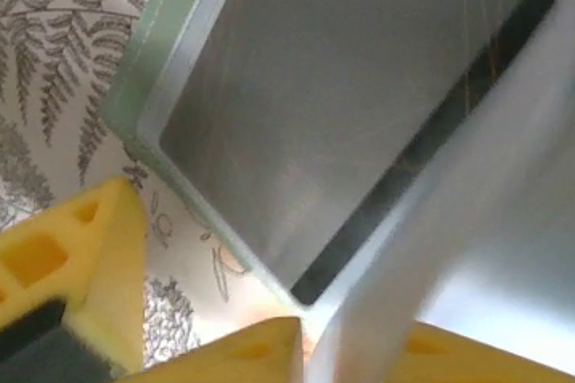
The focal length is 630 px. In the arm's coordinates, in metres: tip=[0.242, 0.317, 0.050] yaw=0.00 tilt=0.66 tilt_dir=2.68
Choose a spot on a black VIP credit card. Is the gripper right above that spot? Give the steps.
Black VIP credit card: at (375, 15)
Going straight down, the gripper lands at: (418, 275)
Offset right in the image ≈ -0.009 m
Offset up in the image ≈ 0.048 m
Image right, in the arm's axes = (cos(yaw), sin(yaw)) = (cos(0.00), sin(0.00)) = (1.000, 0.000)
Image up, in the arm's axes = (-sin(yaw), cos(yaw)) = (0.000, 1.000)
Move = offset right × image right + offset up × image up = -0.009 × (1.000, 0.000) + 0.048 × (0.000, 1.000) = (-0.009, 0.048) m
Goal = tip + move = (0.242, 0.317) + (-0.009, 0.048) = (0.233, 0.365) m
Length of the move = √((-0.009)² + 0.048²) = 0.049 m
Lined up (within 0.02 m)? 0.049 ≥ 0.02, so no
